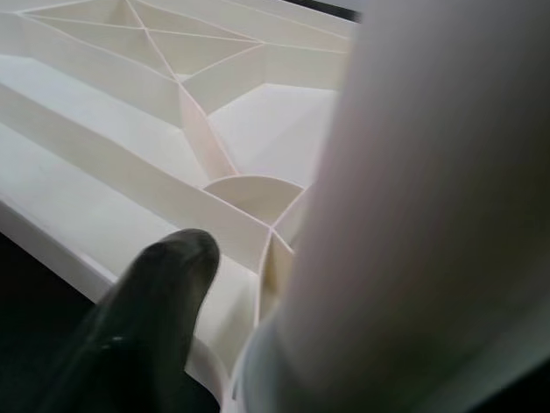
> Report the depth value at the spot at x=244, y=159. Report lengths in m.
0.179 m
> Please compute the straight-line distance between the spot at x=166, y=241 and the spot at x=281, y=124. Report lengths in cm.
15.5 cm
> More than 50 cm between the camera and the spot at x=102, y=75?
no
